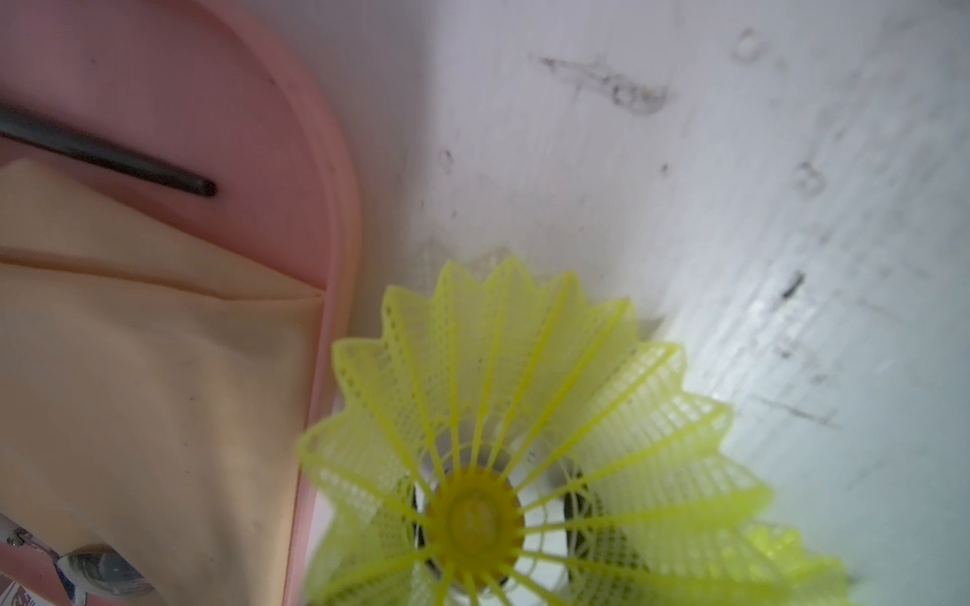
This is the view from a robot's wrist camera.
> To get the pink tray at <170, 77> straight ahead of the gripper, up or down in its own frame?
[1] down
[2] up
2
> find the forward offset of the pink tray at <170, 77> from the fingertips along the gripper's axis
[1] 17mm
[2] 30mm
1
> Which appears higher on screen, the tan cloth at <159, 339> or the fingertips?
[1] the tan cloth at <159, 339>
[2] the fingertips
1
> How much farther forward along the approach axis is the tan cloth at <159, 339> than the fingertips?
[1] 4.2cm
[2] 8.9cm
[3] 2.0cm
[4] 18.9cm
3
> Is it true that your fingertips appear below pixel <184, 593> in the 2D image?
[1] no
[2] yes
1
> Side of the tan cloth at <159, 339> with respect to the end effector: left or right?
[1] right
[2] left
2
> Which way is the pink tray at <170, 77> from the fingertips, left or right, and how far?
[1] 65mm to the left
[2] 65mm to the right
1
